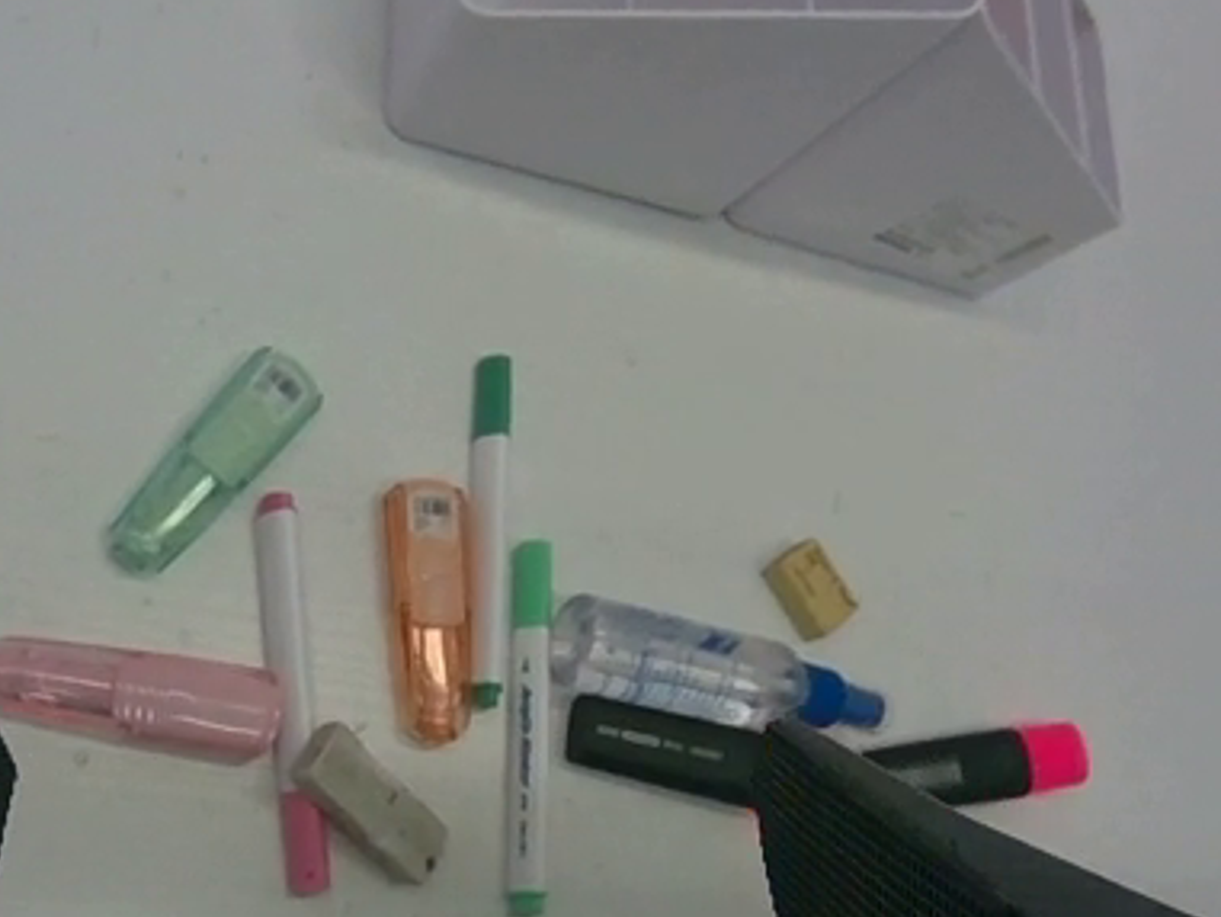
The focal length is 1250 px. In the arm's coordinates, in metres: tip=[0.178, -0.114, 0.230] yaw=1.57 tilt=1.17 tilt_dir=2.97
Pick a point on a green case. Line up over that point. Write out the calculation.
Green case: pixel (213, 460)
Going straight down, the gripper lands at: (93, 914)
Offset right in the image ≈ 0.022 m
Offset up in the image ≈ 0.134 m
Image right, in the arm's axes = (cos(yaw), sin(yaw)) = (cos(1.57), sin(1.57)) = (0.001, 1.000)
Image up, in the arm's axes = (-sin(yaw), cos(yaw)) = (-1.000, 0.001)
Move = offset right × image right + offset up × image up = 0.022 × (0.001, 1.000) + 0.134 × (-1.000, 0.001) = (-0.134, 0.022) m
Target = tip + move = (0.178, -0.114) + (-0.134, 0.022) = (0.044, -0.092) m
Length of the move = √((-0.134)² + 0.022²) = 0.136 m
Lined up already (within 0.02 m)? 0.136 ≥ 0.02, so no
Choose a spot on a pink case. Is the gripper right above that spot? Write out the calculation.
Pink case: pixel (129, 694)
Going straight down, the gripper lands at: (93, 914)
Offset right in the image ≈ 0.003 m
Offset up in the image ≈ 0.060 m
Image right, in the arm's axes = (cos(yaw), sin(yaw)) = (cos(1.57), sin(1.57)) = (0.001, 1.000)
Image up, in the arm's axes = (-sin(yaw), cos(yaw)) = (-1.000, 0.001)
Move = offset right × image right + offset up × image up = 0.003 × (0.001, 1.000) + 0.060 × (-1.000, 0.001) = (-0.060, 0.003) m
Target = tip + move = (0.178, -0.114) + (-0.060, 0.003) = (0.118, -0.111) m
Length of the move = √((-0.060)² + 0.003²) = 0.060 m
Lined up (within 0.02 m)? 0.060 ≥ 0.02, so no
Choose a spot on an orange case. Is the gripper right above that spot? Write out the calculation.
Orange case: pixel (421, 607)
Going straight down, the gripper lands at: (93, 914)
Offset right in the image ≈ 0.092 m
Offset up in the image ≈ 0.096 m
Image right, in the arm's axes = (cos(yaw), sin(yaw)) = (cos(1.57), sin(1.57)) = (0.001, 1.000)
Image up, in the arm's axes = (-sin(yaw), cos(yaw)) = (-1.000, 0.001)
Move = offset right × image right + offset up × image up = 0.092 × (0.001, 1.000) + 0.096 × (-1.000, 0.001) = (-0.096, 0.092) m
Target = tip + move = (0.178, -0.114) + (-0.096, 0.092) = (0.082, -0.022) m
Length of the move = √((-0.096)² + 0.092²) = 0.133 m
Lined up (within 0.02 m)? 0.133 ≥ 0.02, so no
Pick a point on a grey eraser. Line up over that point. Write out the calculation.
Grey eraser: pixel (373, 799)
Going straight down, the gripper lands at: (93, 914)
Offset right in the image ≈ 0.075 m
Offset up in the image ≈ 0.034 m
Image right, in the arm's axes = (cos(yaw), sin(yaw)) = (cos(1.57), sin(1.57)) = (0.001, 1.000)
Image up, in the arm's axes = (-sin(yaw), cos(yaw)) = (-1.000, 0.001)
Move = offset right × image right + offset up × image up = 0.075 × (0.001, 1.000) + 0.034 × (-1.000, 0.001) = (-0.034, 0.075) m
Target = tip + move = (0.178, -0.114) + (-0.034, 0.075) = (0.144, -0.039) m
Length of the move = √((-0.034)² + 0.075²) = 0.082 m
Lined up already (within 0.02 m)? 0.082 ≥ 0.02, so no
